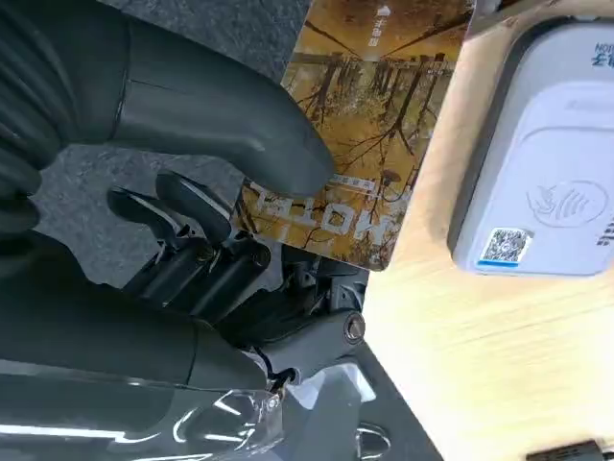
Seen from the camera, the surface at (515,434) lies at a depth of 40cm.
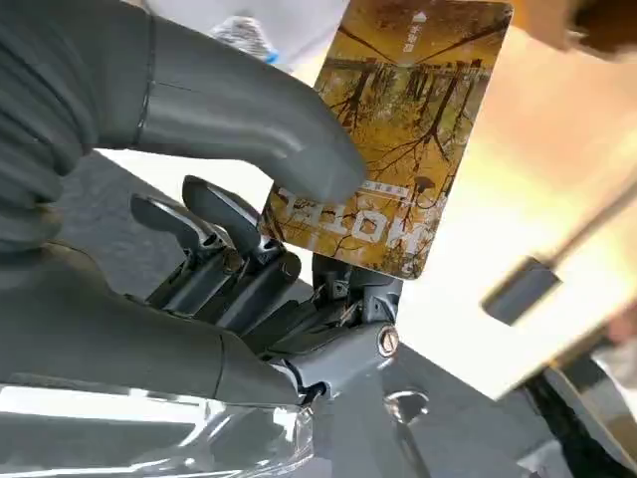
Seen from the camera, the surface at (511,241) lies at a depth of 37cm.
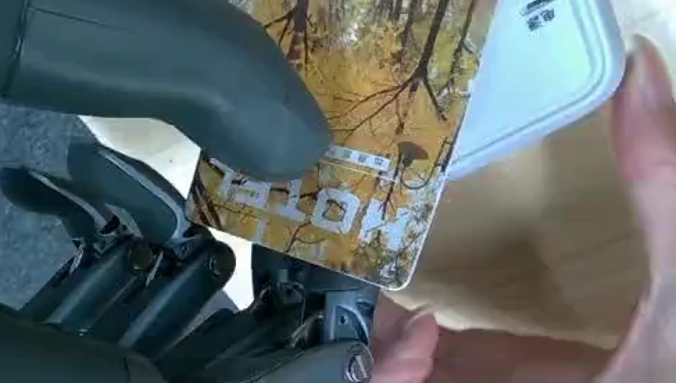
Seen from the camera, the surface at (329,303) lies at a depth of 14cm.
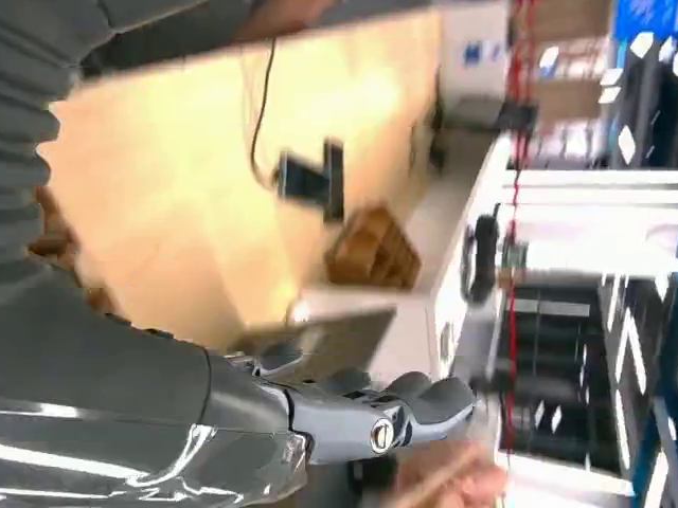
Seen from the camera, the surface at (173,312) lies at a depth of 52cm.
